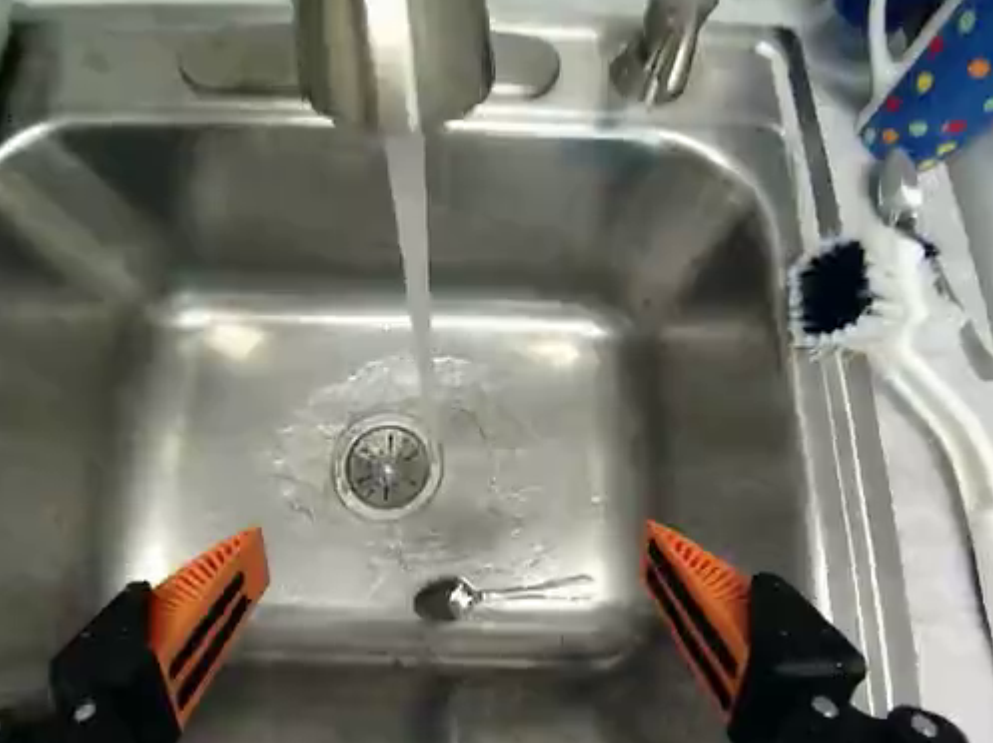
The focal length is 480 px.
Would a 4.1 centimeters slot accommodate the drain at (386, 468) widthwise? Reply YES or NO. NO
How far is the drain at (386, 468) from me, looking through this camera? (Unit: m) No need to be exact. 0.49 meters
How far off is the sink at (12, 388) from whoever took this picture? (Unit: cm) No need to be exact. 34 centimeters
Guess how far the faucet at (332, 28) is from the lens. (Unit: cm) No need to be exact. 11 centimeters
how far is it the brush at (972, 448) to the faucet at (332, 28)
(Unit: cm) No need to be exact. 37 centimeters
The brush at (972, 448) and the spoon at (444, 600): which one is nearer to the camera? the brush
